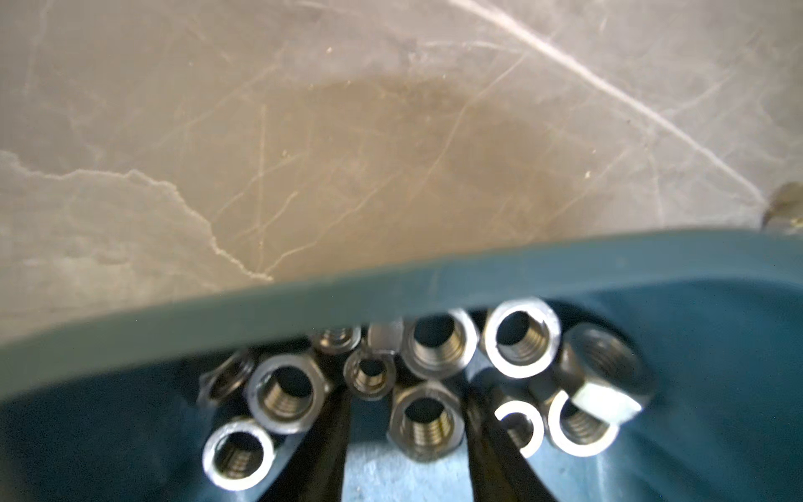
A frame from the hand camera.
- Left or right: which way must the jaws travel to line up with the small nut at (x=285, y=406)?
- Relative to the gripper, the small nut at (x=285, y=406) is on the left.
